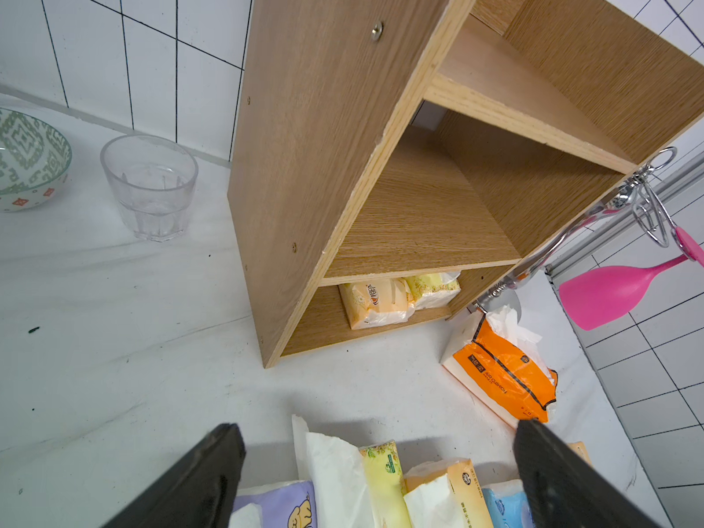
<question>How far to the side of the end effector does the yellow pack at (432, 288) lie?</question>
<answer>9.4 cm to the right</answer>
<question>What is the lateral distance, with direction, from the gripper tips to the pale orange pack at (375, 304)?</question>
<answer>0.9 cm to the right</answer>
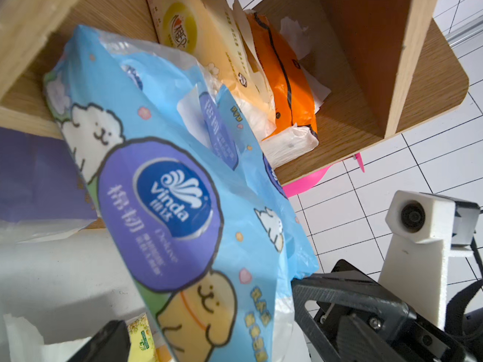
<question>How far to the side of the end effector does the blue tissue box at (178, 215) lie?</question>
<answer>1.5 cm to the left</answer>
